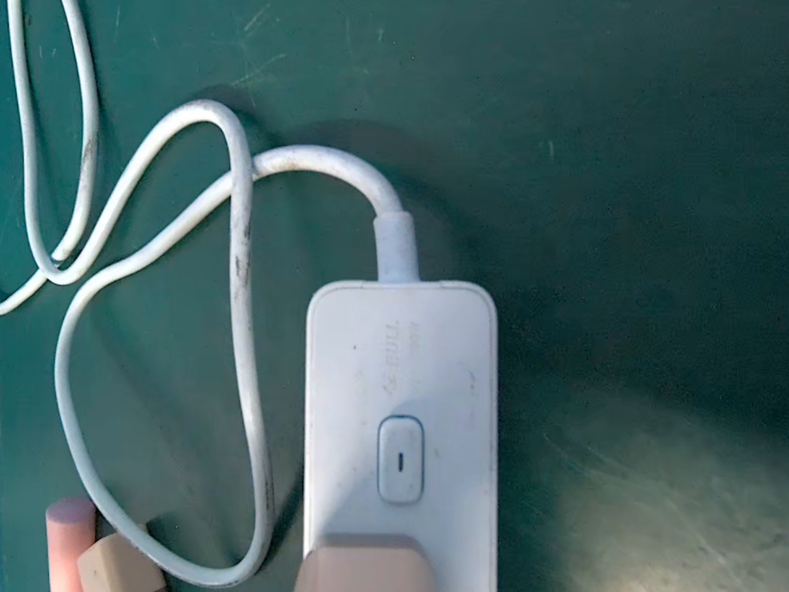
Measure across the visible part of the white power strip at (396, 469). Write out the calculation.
Physical size ≈ 3.8 cm
Opposite edges: (305, 469), (496, 469)
Apparent size = 496 − 305 = 191 px
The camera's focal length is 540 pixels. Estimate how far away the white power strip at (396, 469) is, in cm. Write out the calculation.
Distance from the camera = focal length × physical size / apparent size = 540 × 3.8 / 191 = 10.7 cm
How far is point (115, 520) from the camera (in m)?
0.25
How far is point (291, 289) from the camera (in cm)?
19.2
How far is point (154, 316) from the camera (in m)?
0.26
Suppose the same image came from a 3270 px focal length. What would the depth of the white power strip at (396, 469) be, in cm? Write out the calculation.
Distance from the camera = focal length × physical size / apparent size = 3270 × 3.8 / 191 = 65.1 cm
